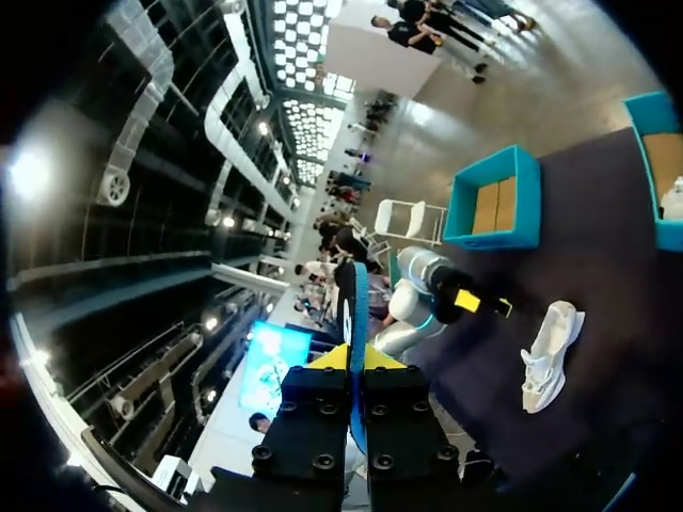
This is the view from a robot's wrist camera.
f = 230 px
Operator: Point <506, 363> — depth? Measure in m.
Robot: 0.516
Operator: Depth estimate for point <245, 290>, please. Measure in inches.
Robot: 286.9
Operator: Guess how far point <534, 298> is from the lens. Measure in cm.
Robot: 49.2
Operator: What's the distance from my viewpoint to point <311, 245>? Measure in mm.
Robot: 7790
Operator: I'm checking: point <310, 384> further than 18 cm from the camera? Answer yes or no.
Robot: No
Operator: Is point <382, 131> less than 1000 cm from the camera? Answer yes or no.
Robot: Yes
